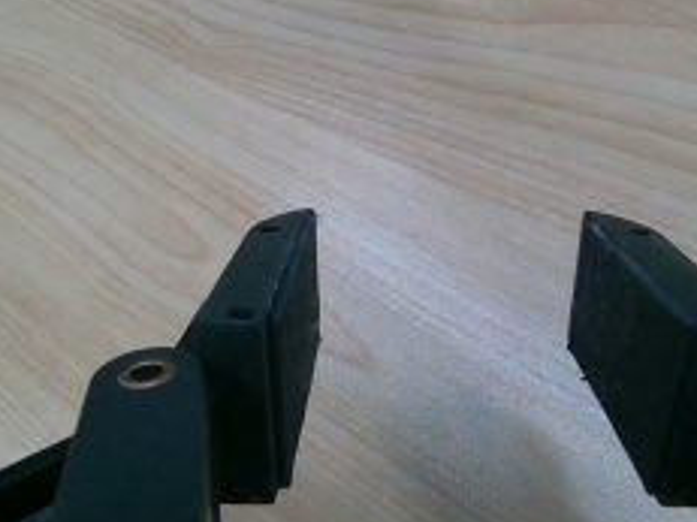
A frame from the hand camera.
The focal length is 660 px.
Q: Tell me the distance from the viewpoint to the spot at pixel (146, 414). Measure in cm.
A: 6.3 centimetres
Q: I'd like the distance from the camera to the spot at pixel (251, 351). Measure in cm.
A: 7.3 centimetres
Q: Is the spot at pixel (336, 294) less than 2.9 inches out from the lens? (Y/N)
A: N
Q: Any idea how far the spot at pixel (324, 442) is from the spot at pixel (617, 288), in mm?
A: 65 millimetres
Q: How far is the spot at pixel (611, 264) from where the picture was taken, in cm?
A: 8.8 centimetres
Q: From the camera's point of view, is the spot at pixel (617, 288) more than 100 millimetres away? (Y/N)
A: N
